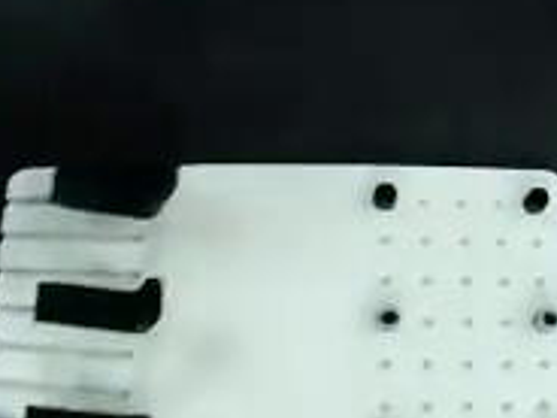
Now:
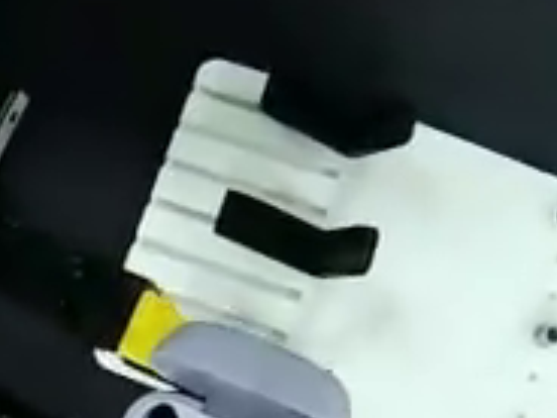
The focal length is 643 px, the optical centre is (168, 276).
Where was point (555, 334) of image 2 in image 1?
[394, 316]
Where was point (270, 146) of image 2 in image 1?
[79, 231]
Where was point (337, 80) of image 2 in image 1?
[132, 151]
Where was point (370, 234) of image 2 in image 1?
[156, 283]
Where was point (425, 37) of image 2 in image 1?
[205, 81]
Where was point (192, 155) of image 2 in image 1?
[17, 259]
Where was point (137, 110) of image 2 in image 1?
out of view
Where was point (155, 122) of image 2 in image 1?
out of view
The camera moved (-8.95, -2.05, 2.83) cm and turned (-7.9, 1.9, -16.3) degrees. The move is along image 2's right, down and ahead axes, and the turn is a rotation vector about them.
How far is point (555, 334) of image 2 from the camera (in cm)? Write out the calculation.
Same point in image 1: (394, 316)
Lens distortion: too large to triangulate
Depth ≈ 25.5 cm
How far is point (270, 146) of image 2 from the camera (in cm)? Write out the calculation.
Same point in image 1: (79, 231)
Lens distortion: small
Corrected for the turn = (79, 231) rotated by (7.9, -1.9, 16.3) degrees = (85, 114)
Parallax in x = 85 − 270 = -185 px
Pixels from centre = 85 − 168 = -83 px
Depth = (focal length × move right − pixels from centre × move ahead) ÷ parallax = (643 × (-8.95) − (-83) × 2.83) ÷ (-185) = (-5754.85 − (-234.89)) ÷ (-185) = -5519.96 ÷ (-185) = 29.8 cm
